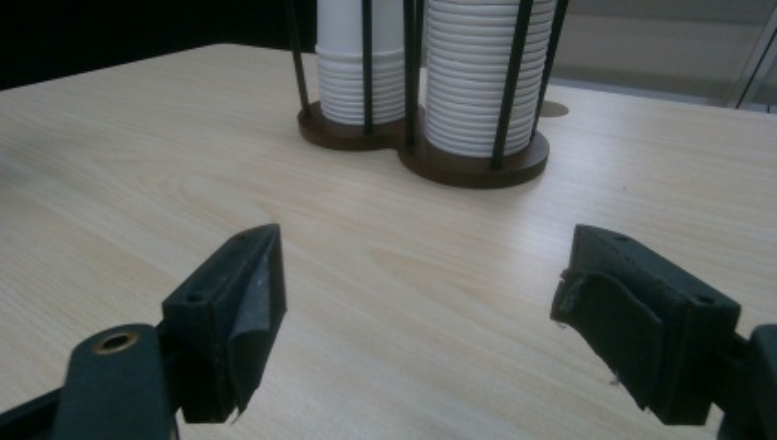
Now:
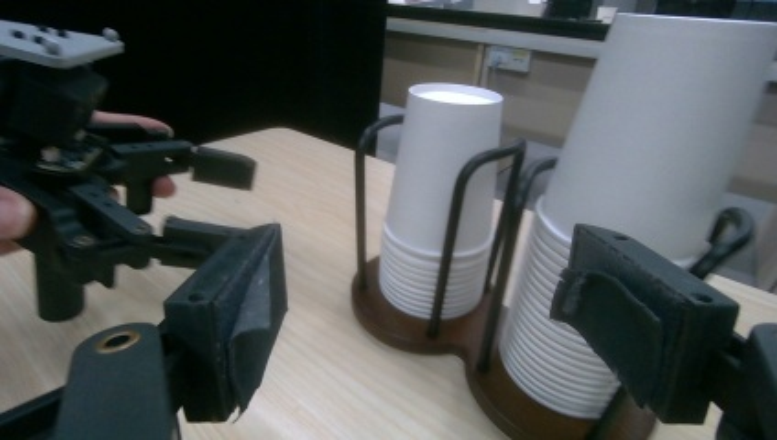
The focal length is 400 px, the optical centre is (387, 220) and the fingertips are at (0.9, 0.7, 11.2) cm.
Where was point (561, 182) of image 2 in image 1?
out of view
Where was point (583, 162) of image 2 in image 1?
out of view
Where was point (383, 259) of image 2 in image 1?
[319, 80]
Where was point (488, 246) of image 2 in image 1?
[402, 48]
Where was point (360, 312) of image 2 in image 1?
[305, 129]
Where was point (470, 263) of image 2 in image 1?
[389, 64]
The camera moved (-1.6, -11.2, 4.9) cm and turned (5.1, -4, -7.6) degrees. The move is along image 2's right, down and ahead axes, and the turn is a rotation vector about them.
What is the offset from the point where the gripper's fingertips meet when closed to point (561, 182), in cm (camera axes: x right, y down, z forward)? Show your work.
Match in image 1: out of view, so can't triangulate
Depth by eye ≈ 18.0 cm
Right of the camera = (x - centre x) · depth / focal length = (561 - 387) · 18.0 / 400 = 7.8 cm
Down from the camera = (y - centre y) · depth / focal length = (182 - 220) · 18.0 / 400 = -1.7 cm
Offset = (right, down, depth) - fingertips = (7.8, -1.7, 18.0) - (0.9, 0.7, 11.2) = (6.9, -2.4, 6.8) cm
Between the fingers? no
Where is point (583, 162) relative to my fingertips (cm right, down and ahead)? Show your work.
Match in image 1: out of view, so can't triangulate
Depth by eye ≈ 16.8 cm
Right of the camera = (x - centre x) · depth / focal length = (583 - 387) · 16.8 / 400 = 8.2 cm
Down from the camera = (y - centre y) · depth / focal length = (162 - 220) · 16.8 / 400 = -2.4 cm
Offset = (right, down, depth) - fingertips = (8.2, -2.4, 16.8) - (0.9, 0.7, 11.2) = (7.3, -3.1, 5.6) cm
Between the fingers? no
